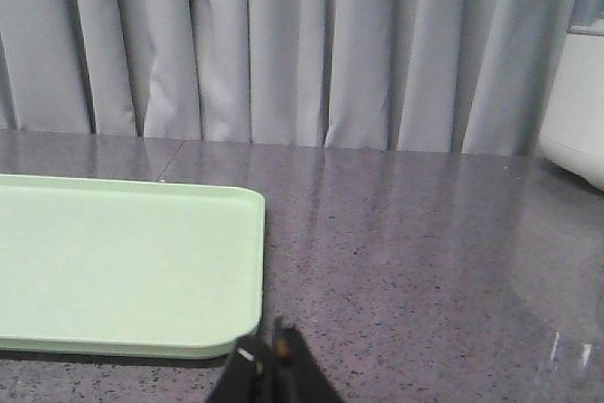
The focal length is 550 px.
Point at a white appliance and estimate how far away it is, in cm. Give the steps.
Location: (587, 97)
Edges: (579, 35), (579, 175)
Size in the image = 175 - 35 = 140 px
Real size: about 14.6 cm
Distance = focal length * real size / size in the image = 550 * 14.6 / 140 = 57.4 cm
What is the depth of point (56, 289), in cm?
34.2
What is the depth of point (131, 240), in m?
0.417
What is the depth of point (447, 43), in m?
0.675
